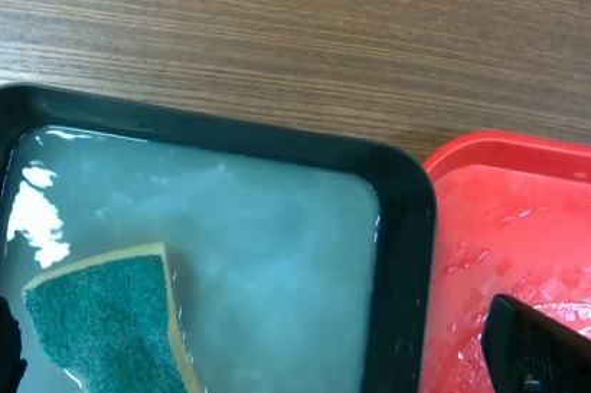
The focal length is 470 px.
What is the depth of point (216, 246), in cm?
21.2
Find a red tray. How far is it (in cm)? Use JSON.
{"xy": [575, 226], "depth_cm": 23.2}
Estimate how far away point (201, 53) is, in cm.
22.8
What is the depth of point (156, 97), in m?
0.223
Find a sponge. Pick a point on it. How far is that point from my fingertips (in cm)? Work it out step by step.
Where the fingertips would meet: at (247, 322), depth ≈ 9.5 cm
Sponge: at (98, 301), depth ≈ 17.6 cm
Forward = object depth - fingertip depth = 17.6 - 9.5 = 8.1 cm
Right of the fingertips ≈ -5.7 cm
Down from the fingertips ≈ 2.1 cm
Distance = sqrt(forward^2 + right^2 + down^2) = sqrt(8.1^2 + (-5.7)^2 + 2.1^2) = 10.1 cm
